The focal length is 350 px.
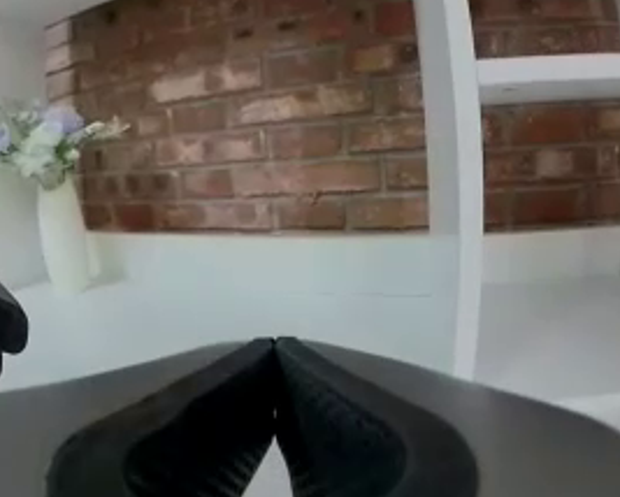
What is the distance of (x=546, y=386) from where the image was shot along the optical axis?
10.36 inches

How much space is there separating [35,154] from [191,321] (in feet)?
1.072

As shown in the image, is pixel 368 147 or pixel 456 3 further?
pixel 368 147

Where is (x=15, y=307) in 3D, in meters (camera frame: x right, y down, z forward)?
(-0.135, 0.035, 0.135)

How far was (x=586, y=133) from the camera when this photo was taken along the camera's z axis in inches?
17.14

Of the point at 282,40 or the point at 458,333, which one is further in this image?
the point at 282,40

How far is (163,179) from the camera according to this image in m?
0.618

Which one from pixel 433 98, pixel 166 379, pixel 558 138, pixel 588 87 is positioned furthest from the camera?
pixel 558 138

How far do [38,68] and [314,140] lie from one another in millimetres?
581

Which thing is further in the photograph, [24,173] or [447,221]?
[24,173]

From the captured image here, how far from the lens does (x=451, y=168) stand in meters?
0.243

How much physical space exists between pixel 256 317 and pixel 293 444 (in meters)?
0.367

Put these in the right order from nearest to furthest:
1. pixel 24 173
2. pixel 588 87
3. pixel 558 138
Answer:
pixel 588 87 → pixel 24 173 → pixel 558 138

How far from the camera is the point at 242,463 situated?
3.83 inches

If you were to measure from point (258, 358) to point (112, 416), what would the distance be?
4.9cm

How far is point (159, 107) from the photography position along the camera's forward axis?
57.4 cm

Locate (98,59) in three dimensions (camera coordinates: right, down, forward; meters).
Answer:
(-0.436, -0.374, 0.571)

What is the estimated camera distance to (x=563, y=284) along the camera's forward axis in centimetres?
41.7

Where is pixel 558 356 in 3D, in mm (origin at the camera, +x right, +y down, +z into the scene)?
(225, 107, 295)

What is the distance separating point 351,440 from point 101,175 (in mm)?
755

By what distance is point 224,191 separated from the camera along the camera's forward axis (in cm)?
59.5

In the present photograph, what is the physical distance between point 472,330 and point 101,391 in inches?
9.26

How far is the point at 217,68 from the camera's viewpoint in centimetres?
52.6
